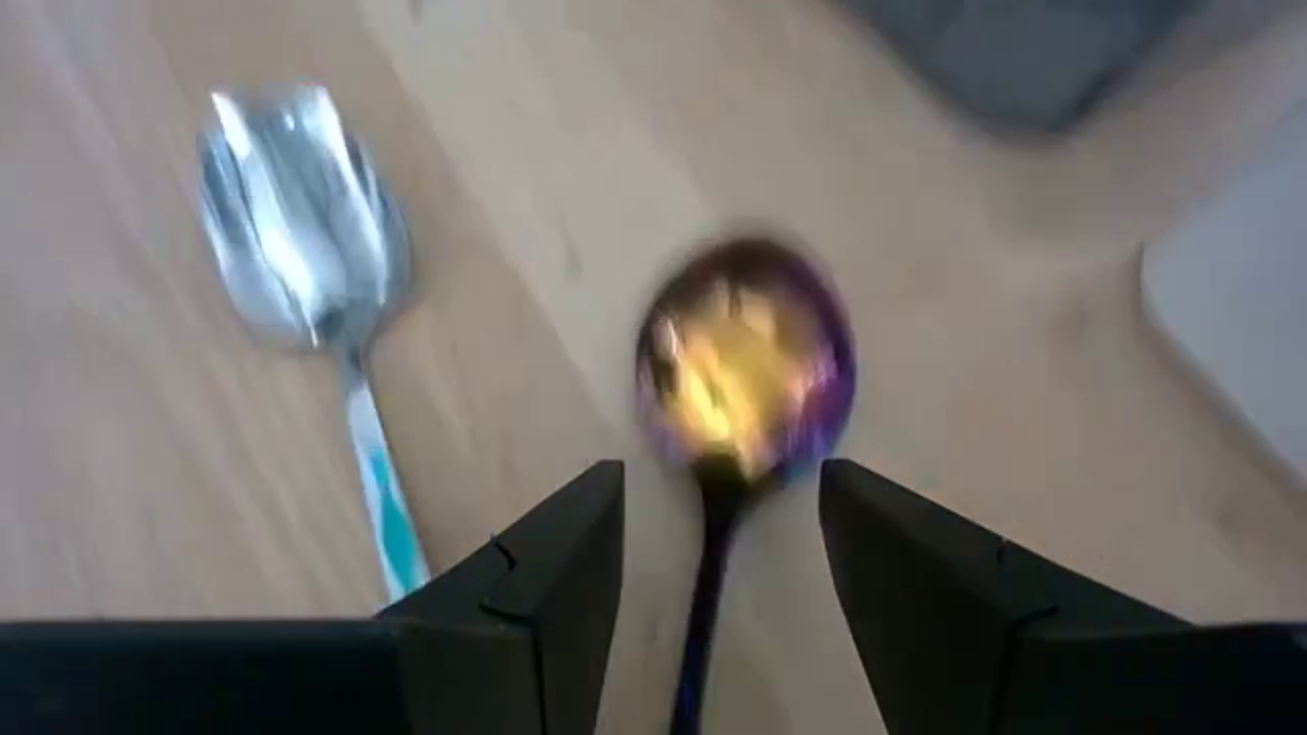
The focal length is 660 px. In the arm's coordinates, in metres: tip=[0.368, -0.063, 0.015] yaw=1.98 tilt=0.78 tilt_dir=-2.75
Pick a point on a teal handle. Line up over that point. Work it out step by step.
Teal handle: pixel (386, 491)
Going straight down, the gripper lands at: (715, 496)
Gap right in the image ≈ -0.060 m
Gap up in the image ≈ 0.001 m
Image right, in the arm's axes = (cos(yaw), sin(yaw)) = (cos(1.98), sin(1.98)) = (-0.398, 0.917)
Image up, in the arm's axes = (-sin(yaw), cos(yaw)) = (-0.917, -0.398)
Move = gap right × image right + gap up × image up = -0.060 × (-0.398, 0.917) + 0.001 × (-0.917, -0.398) = (0.023, -0.055) m
Target = tip + move = (0.368, -0.063) + (0.023, -0.055) = (0.391, -0.118) m
Length of the move = √(0.023² + (-0.055)²) = 0.060 m
Lined up already (within 0.02 m)? 0.060 ≥ 0.02, so no
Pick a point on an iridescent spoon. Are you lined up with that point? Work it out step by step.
Iridescent spoon: pixel (746, 388)
Going straight down, the gripper lands at: (715, 496)
Gap right in the image ≈ 0.006 m
Gap up in the image ≈ 0.018 m
Image right, in the arm's axes = (cos(yaw), sin(yaw)) = (cos(1.98), sin(1.98)) = (-0.398, 0.917)
Image up, in the arm's axes = (-sin(yaw), cos(yaw)) = (-0.917, -0.398)
Move = gap right × image right + gap up × image up = 0.006 × (-0.398, 0.917) + 0.018 × (-0.917, -0.398) = (-0.019, -0.002) m
Target = tip + move = (0.368, -0.063) + (-0.019, -0.002) = (0.349, -0.065) m
Length of the move = √((-0.019)² + (-0.002)²) = 0.019 m
Lined up (within 0.02 m)? 0.019 < 0.02, so yes
